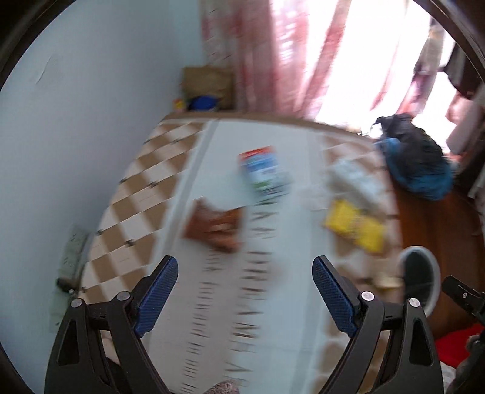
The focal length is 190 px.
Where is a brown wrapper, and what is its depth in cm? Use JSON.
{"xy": [214, 226], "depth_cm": 25.1}
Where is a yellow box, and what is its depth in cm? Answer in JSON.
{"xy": [353, 226], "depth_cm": 25.1}
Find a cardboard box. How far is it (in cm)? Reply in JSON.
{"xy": [208, 82], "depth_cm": 86.2}
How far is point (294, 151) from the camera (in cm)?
34.4
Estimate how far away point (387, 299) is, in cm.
19.8
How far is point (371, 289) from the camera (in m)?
0.211
